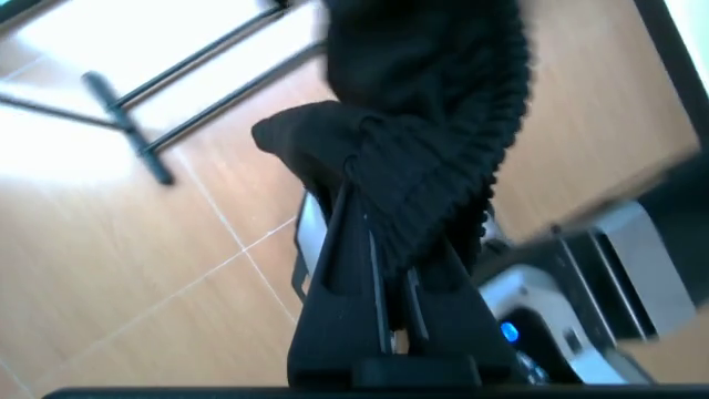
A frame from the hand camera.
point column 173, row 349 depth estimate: 1151 millimetres.
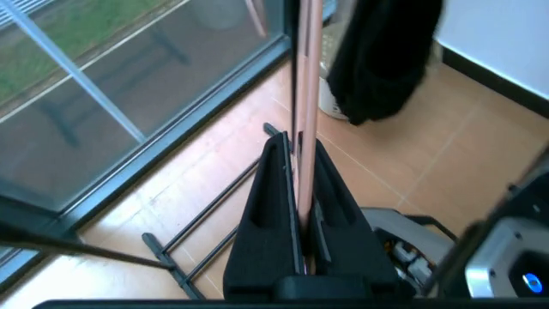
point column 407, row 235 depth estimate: 932 millimetres.
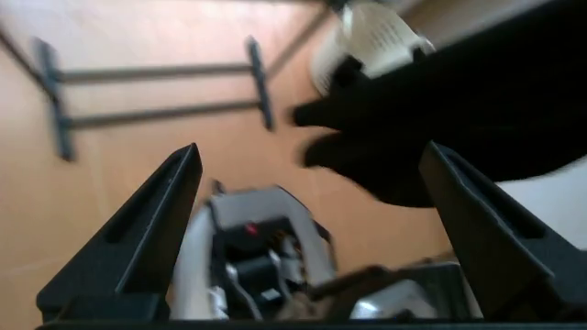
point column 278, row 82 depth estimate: 1362 millimetres.
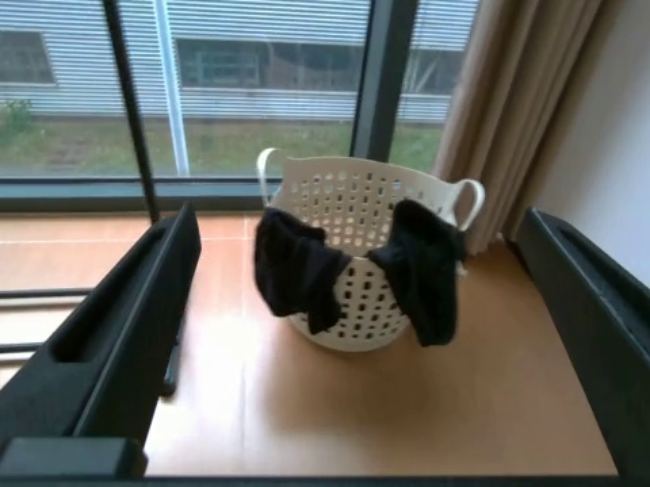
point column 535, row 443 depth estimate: 881 millimetres.
